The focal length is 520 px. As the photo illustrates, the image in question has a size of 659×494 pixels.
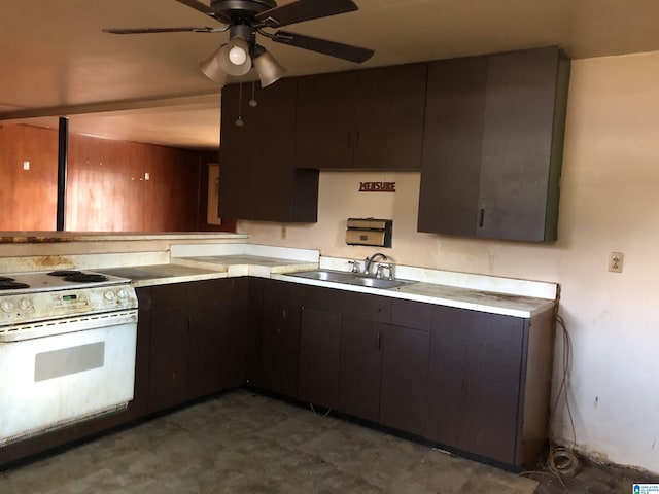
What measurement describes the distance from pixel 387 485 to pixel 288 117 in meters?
2.49

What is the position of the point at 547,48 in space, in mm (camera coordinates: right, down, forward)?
(1155, -1051, 2750)

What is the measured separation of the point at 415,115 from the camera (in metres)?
3.19

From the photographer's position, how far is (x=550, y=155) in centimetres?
277

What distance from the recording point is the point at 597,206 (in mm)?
2932

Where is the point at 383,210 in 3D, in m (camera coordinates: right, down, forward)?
(0.38, -0.26, 3.68)

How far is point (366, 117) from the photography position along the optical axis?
3.38 metres

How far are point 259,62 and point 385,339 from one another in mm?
1758

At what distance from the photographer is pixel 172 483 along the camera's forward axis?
2.48 metres

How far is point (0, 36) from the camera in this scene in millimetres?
3084

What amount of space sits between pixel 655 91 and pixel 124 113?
460 cm

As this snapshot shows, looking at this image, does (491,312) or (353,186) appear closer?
(491,312)

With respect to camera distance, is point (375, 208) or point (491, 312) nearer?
point (491, 312)

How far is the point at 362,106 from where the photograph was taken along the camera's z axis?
3.39m

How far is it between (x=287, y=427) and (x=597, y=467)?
1.77 meters

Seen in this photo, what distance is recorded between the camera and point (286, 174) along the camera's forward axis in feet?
12.5

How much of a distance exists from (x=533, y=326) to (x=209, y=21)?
228cm

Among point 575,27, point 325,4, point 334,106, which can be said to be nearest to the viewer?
point 325,4

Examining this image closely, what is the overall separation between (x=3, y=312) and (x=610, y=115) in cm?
324

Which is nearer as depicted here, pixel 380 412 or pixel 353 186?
pixel 380 412

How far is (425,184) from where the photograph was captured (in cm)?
317

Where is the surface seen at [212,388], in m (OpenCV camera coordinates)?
(-0.78, 0.95, 3.47)

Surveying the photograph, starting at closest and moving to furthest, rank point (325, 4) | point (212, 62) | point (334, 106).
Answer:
point (325, 4) < point (212, 62) < point (334, 106)
